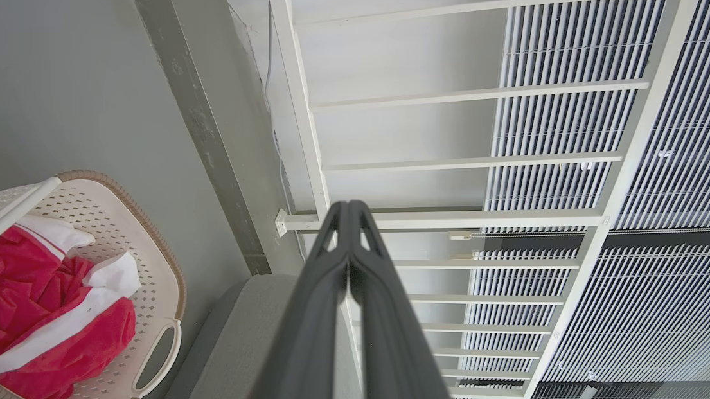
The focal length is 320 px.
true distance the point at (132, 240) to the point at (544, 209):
41.2 inches
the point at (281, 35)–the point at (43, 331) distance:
26.3 inches
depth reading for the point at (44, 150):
15.3 inches
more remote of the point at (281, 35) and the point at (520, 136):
the point at (520, 136)
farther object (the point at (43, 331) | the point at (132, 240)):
the point at (132, 240)
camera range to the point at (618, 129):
31.1 inches
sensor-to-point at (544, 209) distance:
38.2 inches
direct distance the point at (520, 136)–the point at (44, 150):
38.2 inches
